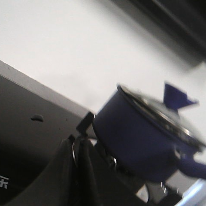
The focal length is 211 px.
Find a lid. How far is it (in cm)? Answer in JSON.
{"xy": [162, 114], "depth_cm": 28.7}
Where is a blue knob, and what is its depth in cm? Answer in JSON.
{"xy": [174, 96], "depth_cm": 33.2}
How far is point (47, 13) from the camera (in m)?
0.51
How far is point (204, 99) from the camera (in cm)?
68.4
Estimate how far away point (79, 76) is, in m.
0.59
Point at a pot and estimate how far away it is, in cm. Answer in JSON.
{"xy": [136, 137], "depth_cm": 30.1}
